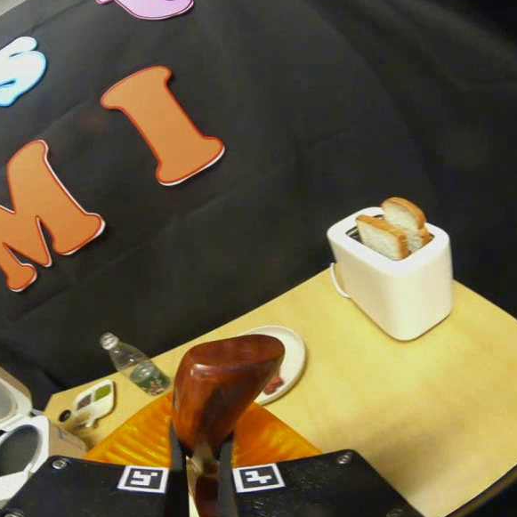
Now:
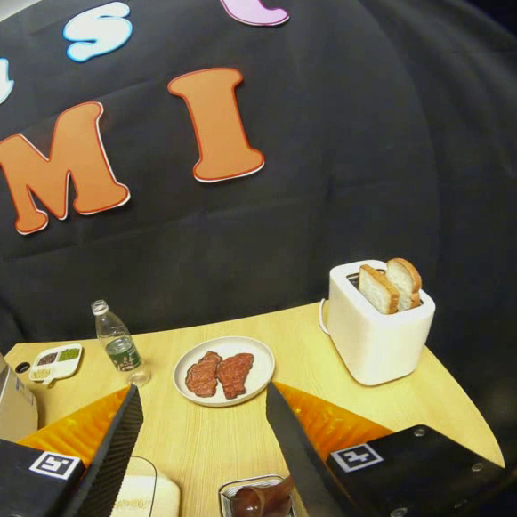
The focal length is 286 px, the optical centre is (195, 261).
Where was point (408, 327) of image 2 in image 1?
[428, 265]
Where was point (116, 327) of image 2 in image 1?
[132, 355]
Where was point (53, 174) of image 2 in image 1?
[24, 224]
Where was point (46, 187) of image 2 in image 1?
[22, 239]
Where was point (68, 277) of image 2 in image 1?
[76, 316]
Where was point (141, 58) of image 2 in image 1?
[64, 84]
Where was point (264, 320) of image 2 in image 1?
[280, 303]
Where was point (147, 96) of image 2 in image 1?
[84, 119]
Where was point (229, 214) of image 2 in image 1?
[206, 209]
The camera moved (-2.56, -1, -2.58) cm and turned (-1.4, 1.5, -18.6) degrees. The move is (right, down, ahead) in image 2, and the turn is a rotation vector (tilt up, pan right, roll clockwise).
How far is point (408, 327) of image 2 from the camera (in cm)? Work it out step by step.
In image 1: (428, 265)
Lens distortion: too large to triangulate
Estimated depth: about 30.8 cm
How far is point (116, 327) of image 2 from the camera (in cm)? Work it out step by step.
In image 1: (132, 355)
Lens distortion: too large to triangulate
Estimated depth: about 51.4 cm
